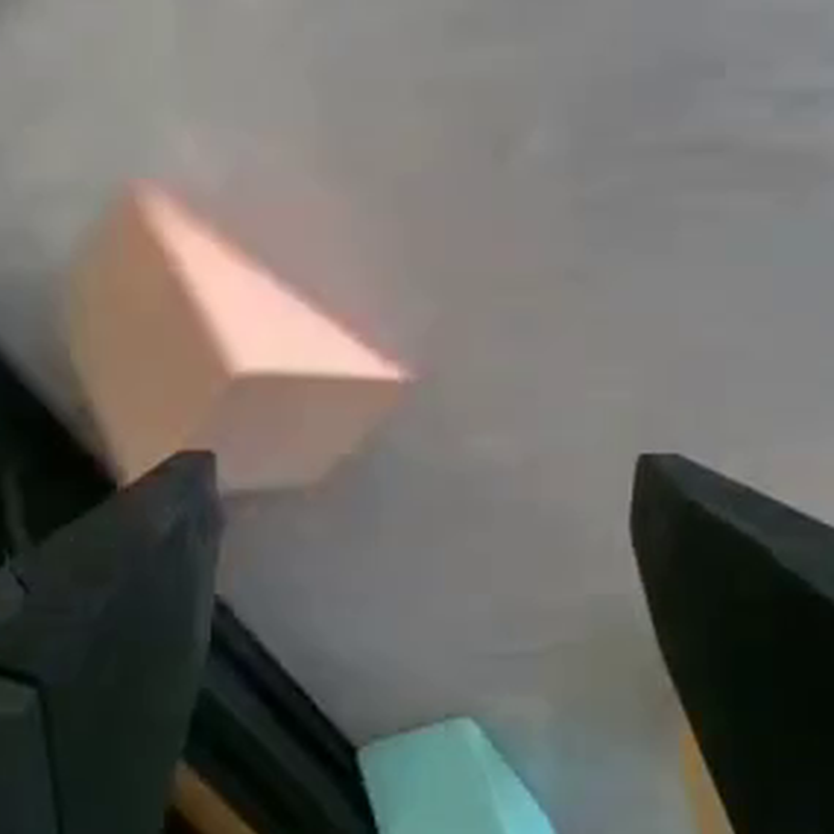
What's the z-distance of the orange block at pixel x=223, y=370 from the camera (metres)?
Answer:
0.135
What's the z-distance of the teal block at pixel x=452, y=797 from the camera (metres)?
Answer:
0.190
Determine the physical width of the orange block at pixel x=223, y=370. (Unit: metres)
Answer:
0.055
